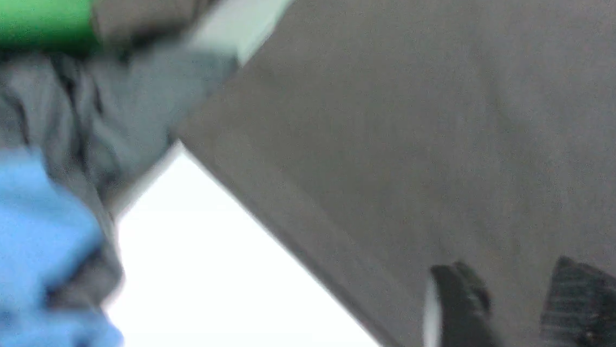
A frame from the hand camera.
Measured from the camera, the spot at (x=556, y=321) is 0.11 m away.
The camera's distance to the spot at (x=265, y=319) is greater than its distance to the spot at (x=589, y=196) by 0.04 m.
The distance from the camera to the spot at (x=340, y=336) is 0.24 m.
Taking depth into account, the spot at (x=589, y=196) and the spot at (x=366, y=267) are 0.11 m apart.
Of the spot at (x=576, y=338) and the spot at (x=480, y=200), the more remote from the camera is the spot at (x=480, y=200).
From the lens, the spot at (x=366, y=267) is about 0.25 m away.
